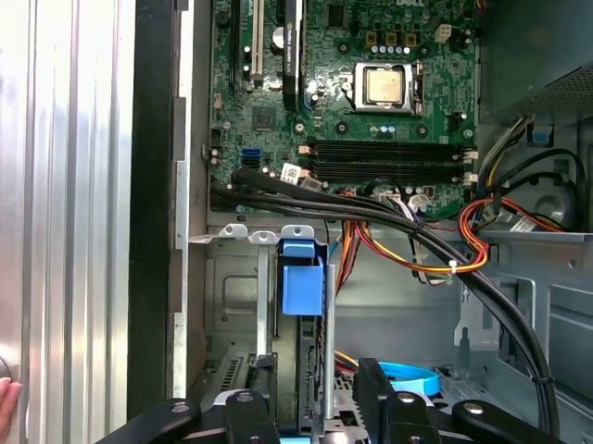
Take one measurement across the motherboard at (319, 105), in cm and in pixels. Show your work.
True size ≈ 24.3 cm
Opposite edges: (211, 103), (473, 109)
Apparent size = sqrt((473 - 211)^2 + (109 - 103)^2) = 262 px
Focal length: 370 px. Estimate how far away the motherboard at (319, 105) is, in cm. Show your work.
Depth = focal length * true size / apparent size = 370 * 24.3 / 262 = 34.3 cm
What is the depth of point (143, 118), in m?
0.17
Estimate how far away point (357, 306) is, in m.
0.35
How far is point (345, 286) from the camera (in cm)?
35.3
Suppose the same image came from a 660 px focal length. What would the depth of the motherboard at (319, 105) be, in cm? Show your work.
Depth = focal length * true size / apparent size = 660 * 24.3 / 262 = 61.2 cm
